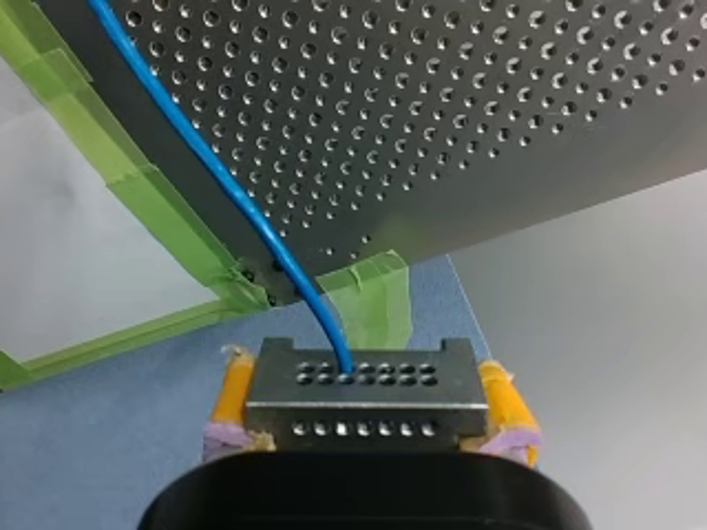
Which has more distance from the camera: the spot at pixel (x=663, y=149) or the spot at pixel (x=332, y=257)?
A) the spot at pixel (x=332, y=257)
B) the spot at pixel (x=663, y=149)
A) the spot at pixel (x=332, y=257)
What's the z-distance of the spot at pixel (x=582, y=107) from the camera?
A) 39.6cm
B) 86.1cm
A) 39.6cm
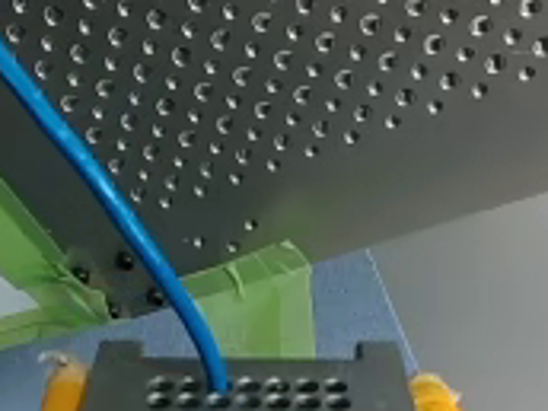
Which has more distance from the camera: the spot at pixel (x=441, y=87) or the spot at pixel (x=176, y=237)?
A) the spot at pixel (x=441, y=87)
B) the spot at pixel (x=176, y=237)
B) the spot at pixel (x=176, y=237)
What's the z-distance of the perforated table near (x=450, y=46) from the camera?
A) 41.1cm
B) 70.5cm
C) 24.0cm
D) 14.0cm
A) 41.1cm
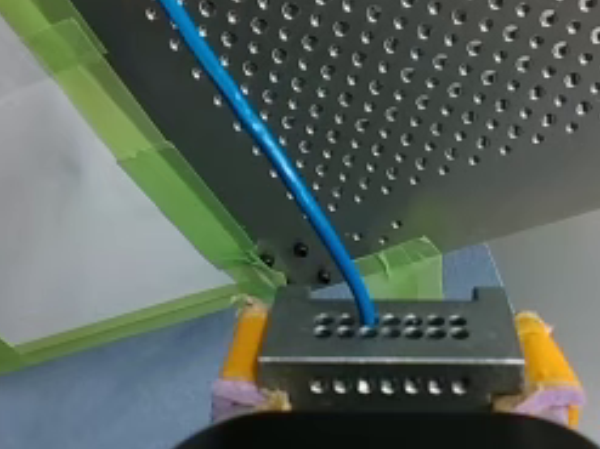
Which has more distance from the camera: the spot at pixel (x=559, y=151) or the spot at pixel (x=173, y=197)?
A) the spot at pixel (x=173, y=197)
B) the spot at pixel (x=559, y=151)
A) the spot at pixel (x=173, y=197)
What's the z-distance of the spot at pixel (x=584, y=86) from the camera?
A) 137.6cm
B) 72.9cm
C) 20.5cm
D) 38.6cm
D) 38.6cm
